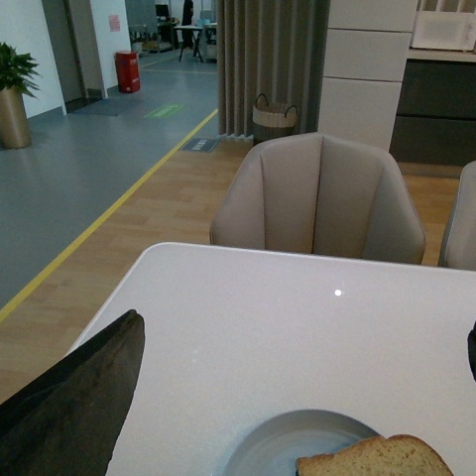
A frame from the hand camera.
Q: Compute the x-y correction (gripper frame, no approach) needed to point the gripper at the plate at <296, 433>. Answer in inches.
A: right by 0.9 in and down by 13.1 in
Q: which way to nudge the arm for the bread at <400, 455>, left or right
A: right
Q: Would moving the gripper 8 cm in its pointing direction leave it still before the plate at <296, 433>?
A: yes
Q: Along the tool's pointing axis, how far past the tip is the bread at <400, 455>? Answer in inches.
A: 5.9 in
